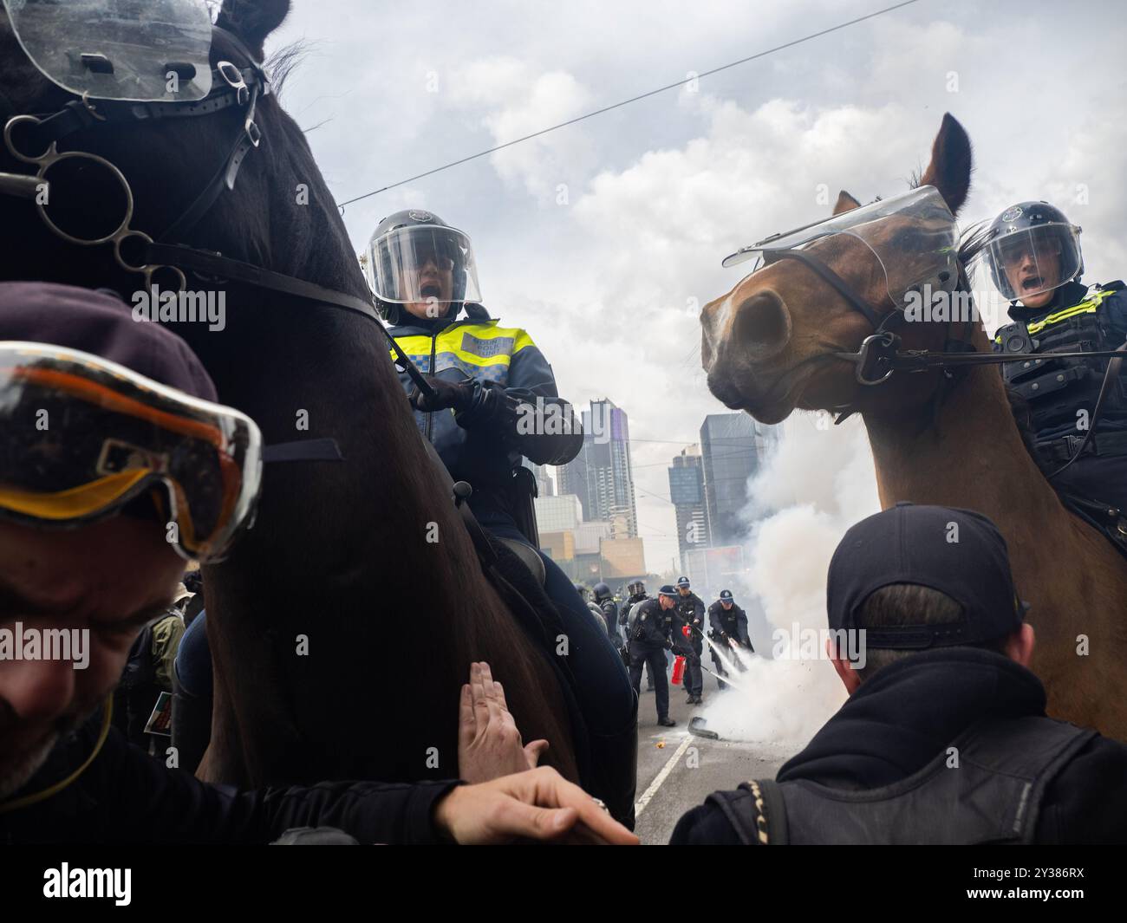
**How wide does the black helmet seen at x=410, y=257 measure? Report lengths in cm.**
26.6 cm

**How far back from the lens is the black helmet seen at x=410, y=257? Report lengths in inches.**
85.5 in

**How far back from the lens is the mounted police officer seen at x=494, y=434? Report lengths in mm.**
1890 mm

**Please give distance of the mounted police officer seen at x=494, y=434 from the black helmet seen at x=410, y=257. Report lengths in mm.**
543 mm

